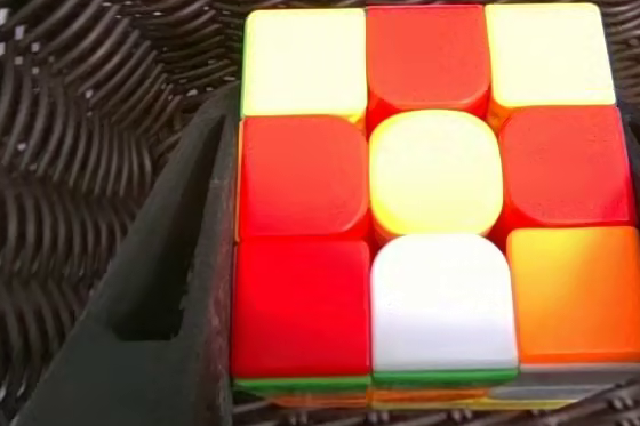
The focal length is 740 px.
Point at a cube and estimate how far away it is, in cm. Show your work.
Pixel: (433, 194)
Edges: (369, 173), (502, 171)
Apparent size = sqrt((502 - 369)^2 + (173 - 171)^2) = 133 px
Real size ≈ 2.0 cm
Distance = focal length * real size / apparent size = 740 * 2.0 / 133 = 11.1 cm
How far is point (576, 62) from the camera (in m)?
0.121
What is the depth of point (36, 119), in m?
0.159
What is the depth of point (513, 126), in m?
0.116
